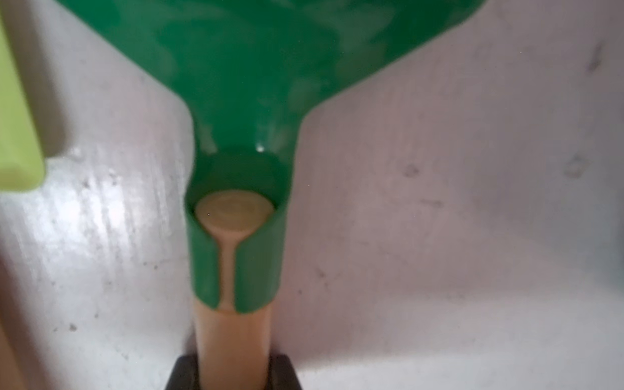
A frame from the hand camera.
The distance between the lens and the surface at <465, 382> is 11.4 centimetres.
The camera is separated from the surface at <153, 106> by 6.2 centimetres.
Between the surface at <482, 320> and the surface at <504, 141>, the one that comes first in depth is the surface at <504, 141>.
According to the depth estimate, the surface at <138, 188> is 6.9 centimetres from the camera.
